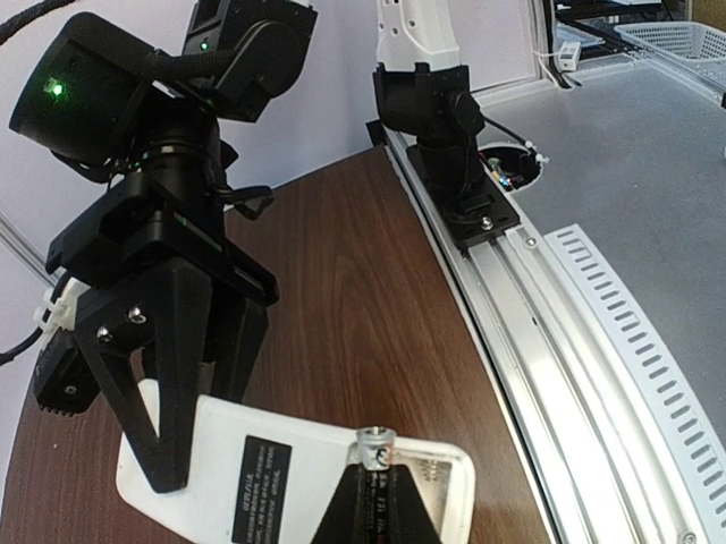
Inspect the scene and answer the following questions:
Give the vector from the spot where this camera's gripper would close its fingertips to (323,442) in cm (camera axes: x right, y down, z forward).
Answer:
(-1.5, -0.9, 0.5)

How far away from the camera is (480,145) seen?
44.9 centimetres

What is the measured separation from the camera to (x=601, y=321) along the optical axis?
0.26 m

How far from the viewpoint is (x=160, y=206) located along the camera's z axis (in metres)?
0.12

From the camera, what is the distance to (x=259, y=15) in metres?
0.16

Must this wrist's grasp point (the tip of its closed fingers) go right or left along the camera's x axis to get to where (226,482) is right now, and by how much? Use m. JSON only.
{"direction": "left", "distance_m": 0.046}

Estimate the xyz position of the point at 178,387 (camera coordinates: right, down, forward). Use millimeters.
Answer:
(-62, 33, 109)

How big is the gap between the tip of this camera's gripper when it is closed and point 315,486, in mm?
17

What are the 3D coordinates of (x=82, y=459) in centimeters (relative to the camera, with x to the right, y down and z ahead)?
(-34.8, 21.1, 33.3)

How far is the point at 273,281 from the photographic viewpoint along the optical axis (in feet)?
0.61

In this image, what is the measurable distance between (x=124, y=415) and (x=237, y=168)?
51.7 centimetres

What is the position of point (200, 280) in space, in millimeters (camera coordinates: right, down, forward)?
(-59, -1, 122)

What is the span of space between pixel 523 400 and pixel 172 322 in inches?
9.11

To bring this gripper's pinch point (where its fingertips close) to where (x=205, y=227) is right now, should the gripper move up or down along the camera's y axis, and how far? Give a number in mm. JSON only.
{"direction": "up", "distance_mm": 75}

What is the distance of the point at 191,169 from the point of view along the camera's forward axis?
0.526 ft

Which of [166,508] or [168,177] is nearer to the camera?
[166,508]

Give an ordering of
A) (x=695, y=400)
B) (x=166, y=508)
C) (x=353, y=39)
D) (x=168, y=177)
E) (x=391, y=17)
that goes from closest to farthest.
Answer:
(x=166, y=508), (x=168, y=177), (x=695, y=400), (x=391, y=17), (x=353, y=39)

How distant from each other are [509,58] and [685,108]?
0.28m

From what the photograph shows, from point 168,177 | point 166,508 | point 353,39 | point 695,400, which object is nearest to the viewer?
point 166,508

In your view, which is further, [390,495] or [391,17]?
[391,17]

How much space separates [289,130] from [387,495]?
55.0cm

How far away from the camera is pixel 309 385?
313 mm

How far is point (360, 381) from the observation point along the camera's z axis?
30.1cm

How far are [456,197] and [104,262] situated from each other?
0.33 m

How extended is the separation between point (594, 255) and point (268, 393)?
1.036 ft

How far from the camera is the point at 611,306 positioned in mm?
267
